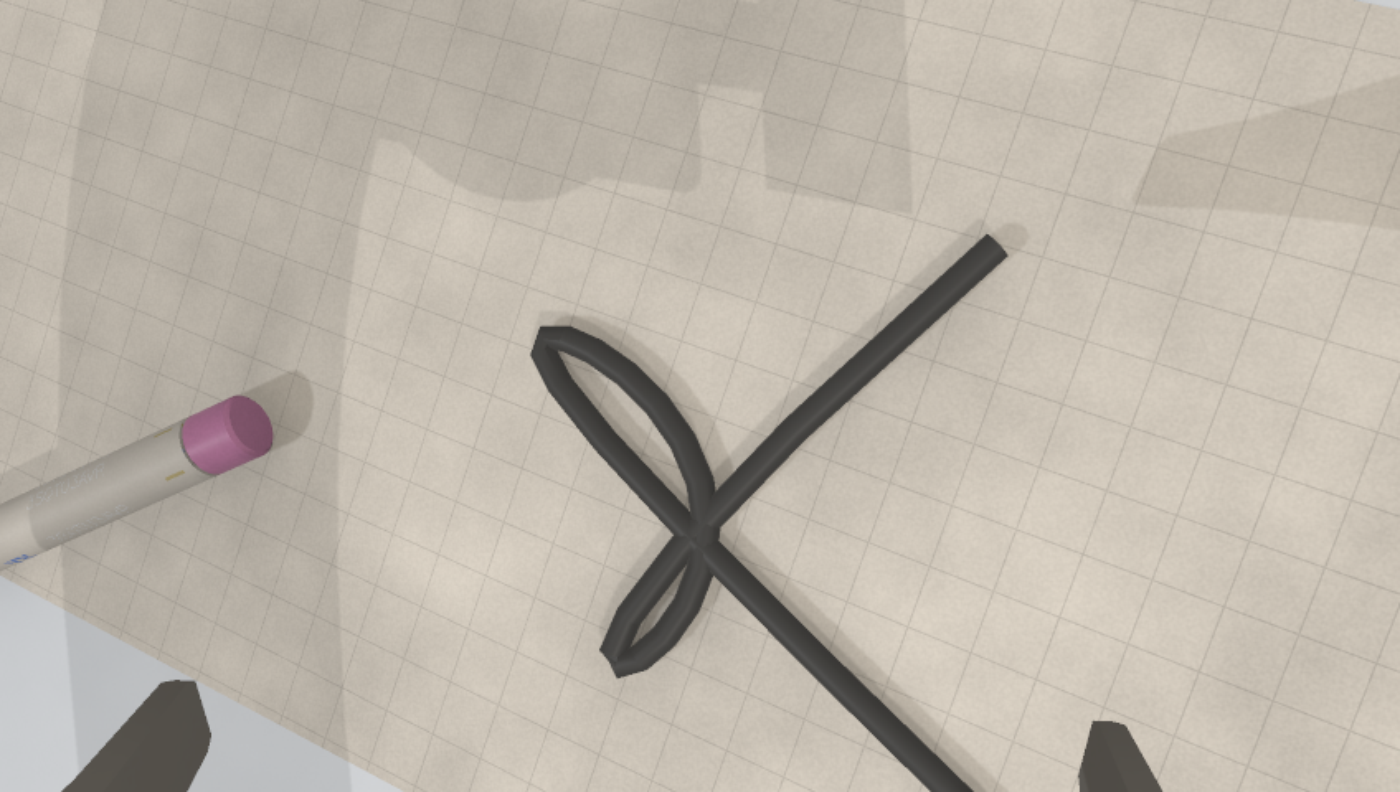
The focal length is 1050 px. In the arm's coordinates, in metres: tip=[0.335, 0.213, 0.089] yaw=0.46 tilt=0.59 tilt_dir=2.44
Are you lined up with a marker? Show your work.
Marker: pixel (134, 477)
Spot straight below the gripper: (829, 582)
Offset right in the picture ≈ -0.171 m
Offset up in the picture ≈ 0.015 m
Picture right, in the arm's axes = (cos(yaw), sin(yaw)) = (cos(0.46), sin(0.46)) = (0.896, 0.444)
Picture up, in the arm's axes = (-sin(yaw), cos(yaw)) = (-0.444, 0.896)
Move = offset right × picture right + offset up × picture up = -0.171 × (0.896, 0.444) + 0.015 × (-0.444, 0.896) = (-0.160, -0.062) m
New position = tip + move = (0.335, 0.213) + (-0.160, -0.062) = (0.175, 0.151) m
Length of the move = √((-0.160)² + (-0.062)²) = 0.172 m
Lined up (within 0.02 m)? 0.172 ≥ 0.02, so no
